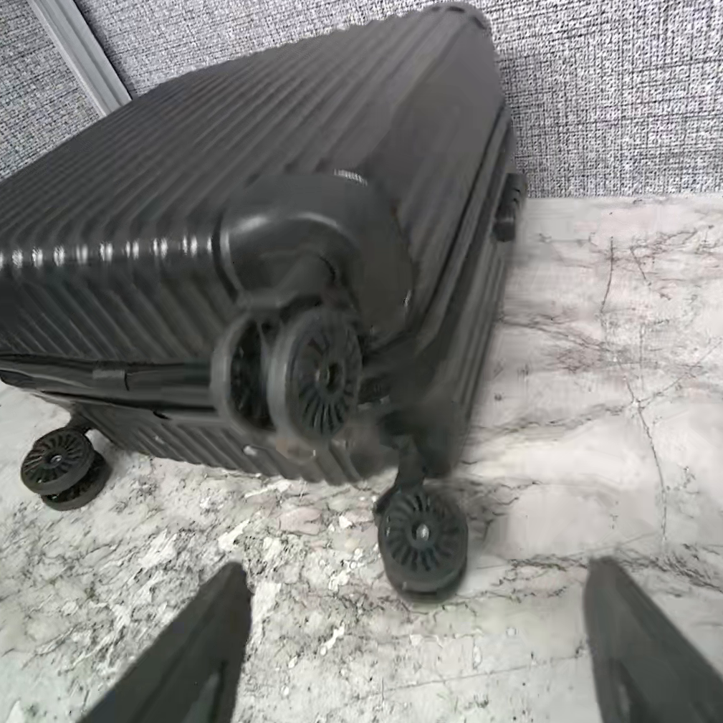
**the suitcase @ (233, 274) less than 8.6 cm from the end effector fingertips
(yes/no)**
no

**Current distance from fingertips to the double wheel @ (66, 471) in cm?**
about 43.0 cm

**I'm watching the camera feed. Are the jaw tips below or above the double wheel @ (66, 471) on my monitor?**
below

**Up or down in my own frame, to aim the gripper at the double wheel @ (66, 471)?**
down

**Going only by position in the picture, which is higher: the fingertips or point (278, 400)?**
point (278, 400)

